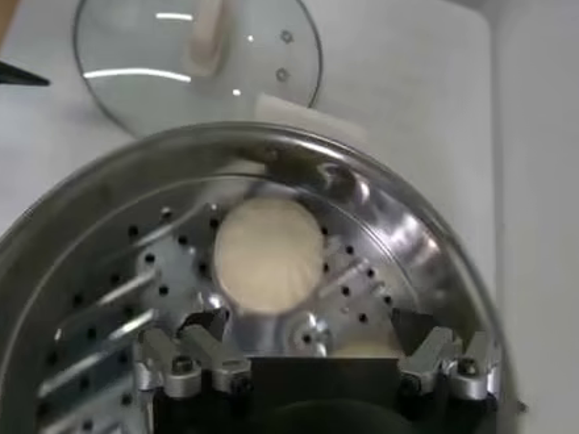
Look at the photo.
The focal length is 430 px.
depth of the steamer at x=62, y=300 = 26 centimetres
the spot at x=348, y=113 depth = 53 centimetres
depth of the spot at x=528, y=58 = 56 centimetres
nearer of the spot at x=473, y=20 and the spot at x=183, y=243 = The spot at x=183, y=243
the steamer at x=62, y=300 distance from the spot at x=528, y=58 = 60 centimetres
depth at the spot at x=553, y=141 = 49 centimetres
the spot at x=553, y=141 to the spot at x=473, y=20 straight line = 25 centimetres
